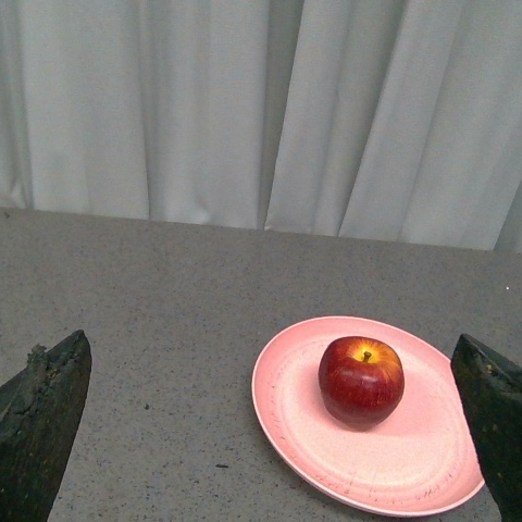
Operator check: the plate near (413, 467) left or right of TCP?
Should be right.

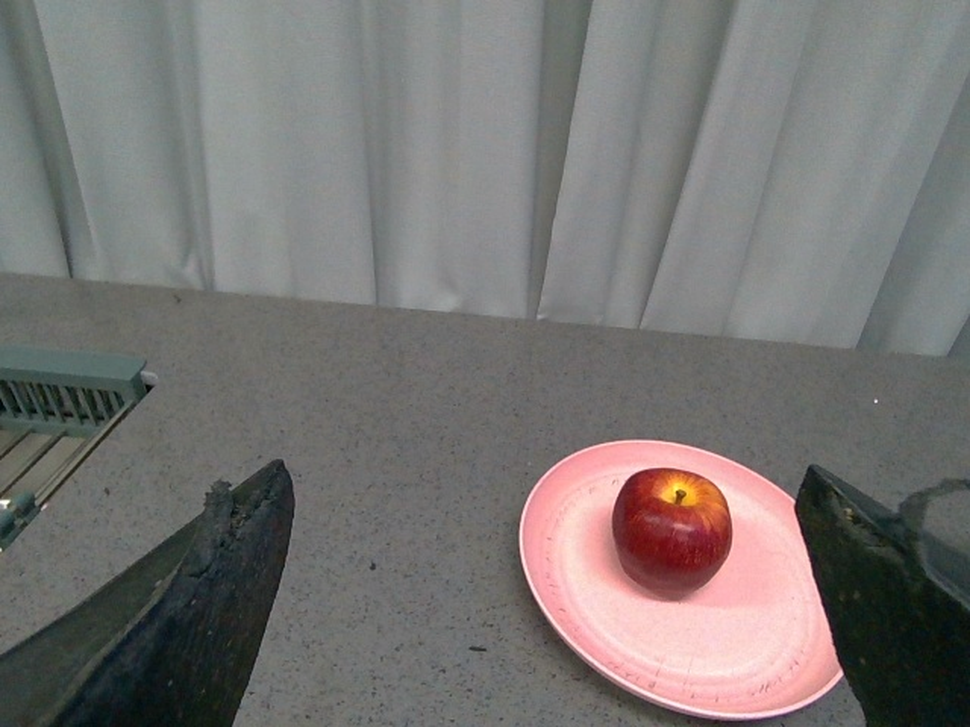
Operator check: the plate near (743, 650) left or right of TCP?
Should be right.

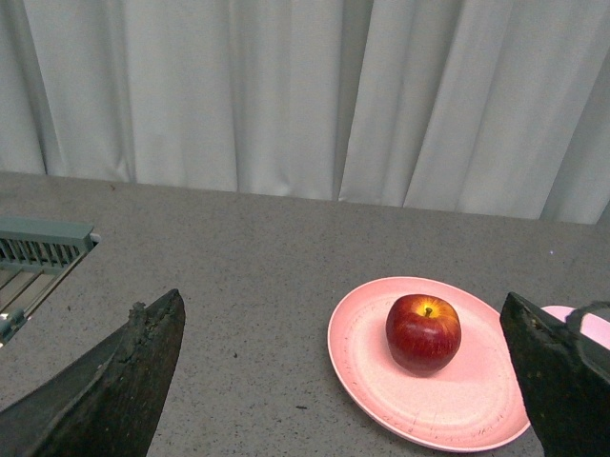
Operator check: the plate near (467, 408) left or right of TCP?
Should be right.

